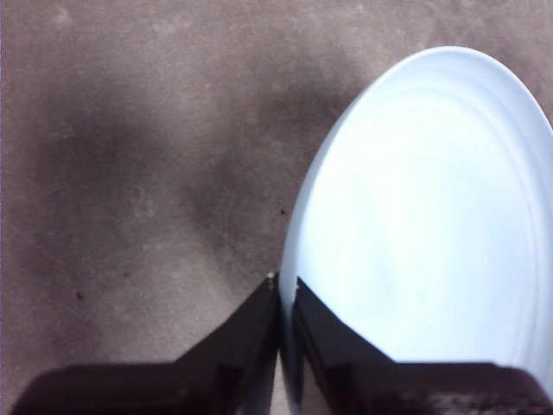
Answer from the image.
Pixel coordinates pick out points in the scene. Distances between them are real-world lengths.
The spot at pixel (508,186) lies at a distance from the spot at pixel (479,342) of about 84 millimetres.
Looking through the camera, the spot at pixel (76,400) is about 52 millimetres away.
The spot at pixel (84,150) and the spot at pixel (207,352) are 234 millimetres apart.
Between the spot at pixel (84,150) and the spot at pixel (207,352), the one that comes first in depth is the spot at pixel (207,352).
Seen from the camera, the spot at pixel (248,267) lies at a depth of 283 millimetres.
The estimated depth of the spot at pixel (479,342) from the camera is 201 millimetres.
